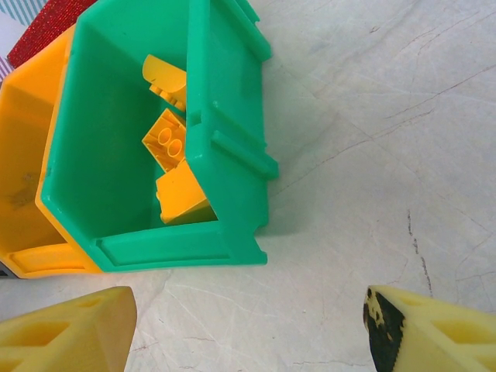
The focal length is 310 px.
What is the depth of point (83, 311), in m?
0.073
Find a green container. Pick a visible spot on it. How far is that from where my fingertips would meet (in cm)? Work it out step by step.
Where the fingertips would meet: at (249, 301), depth ~ 9.3 cm
Green container: at (102, 173), depth ~ 20.3 cm
Forward = object depth - fingertip depth = 20.3 - 9.3 = 11.0 cm
Right of the fingertips ~ -9.7 cm
Down from the fingertips ~ -4.4 cm
Distance = sqrt(forward**2 + right**2 + down**2) = sqrt(11.0**2 + (-9.7)**2 + (-4.4)**2) = 15.3 cm
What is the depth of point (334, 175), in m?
0.170
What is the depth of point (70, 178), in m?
0.185
